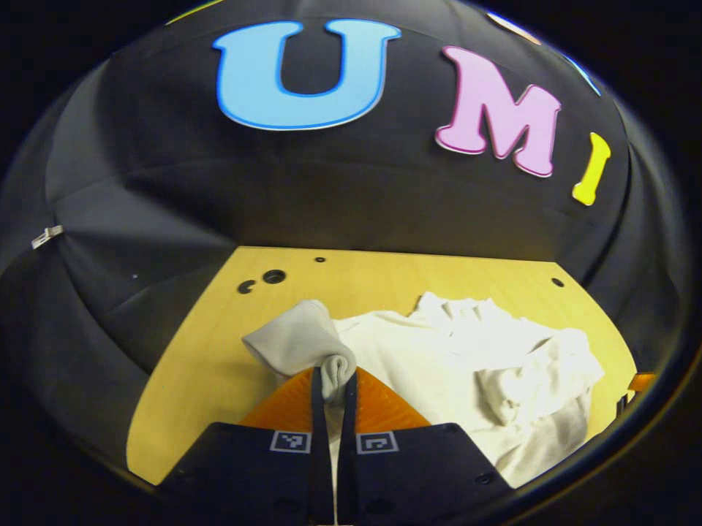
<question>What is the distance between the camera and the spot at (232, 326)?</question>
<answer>about 35.5 centimeters</answer>
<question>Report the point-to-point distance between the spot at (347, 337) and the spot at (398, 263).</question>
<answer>about 30.1 centimeters</answer>
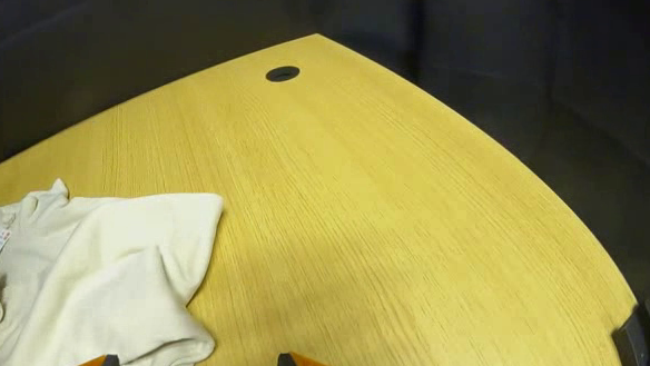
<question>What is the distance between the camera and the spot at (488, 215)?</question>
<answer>about 30.8 centimeters</answer>
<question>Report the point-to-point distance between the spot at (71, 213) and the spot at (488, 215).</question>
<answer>about 45.7 centimeters</answer>
